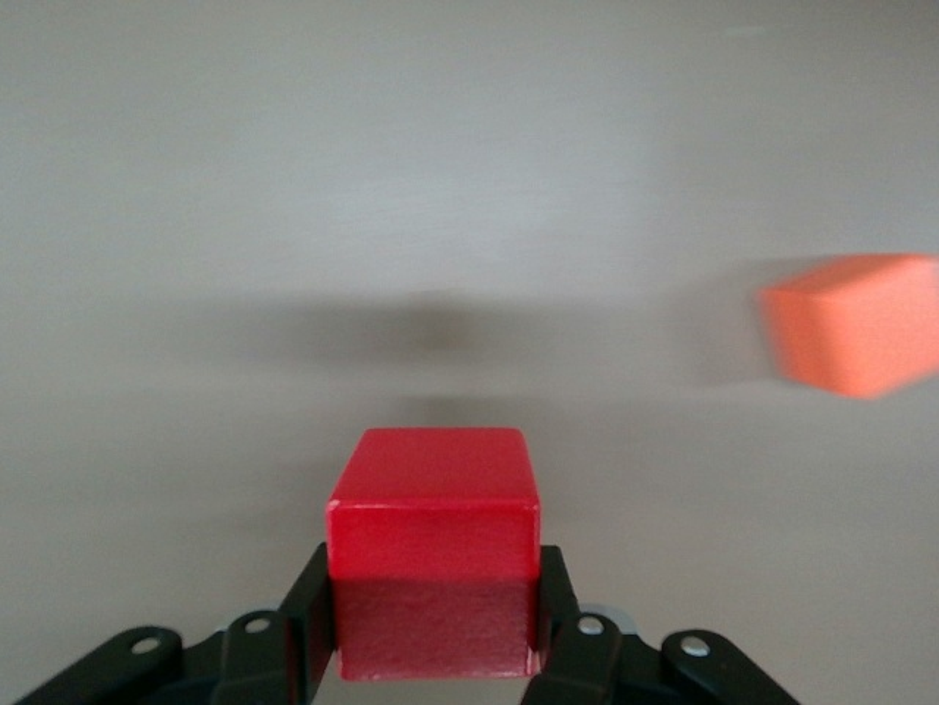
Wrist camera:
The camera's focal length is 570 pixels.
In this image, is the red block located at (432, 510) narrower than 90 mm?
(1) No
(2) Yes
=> 2
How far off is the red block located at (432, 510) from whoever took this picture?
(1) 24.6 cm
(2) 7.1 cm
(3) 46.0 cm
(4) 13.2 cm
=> 4
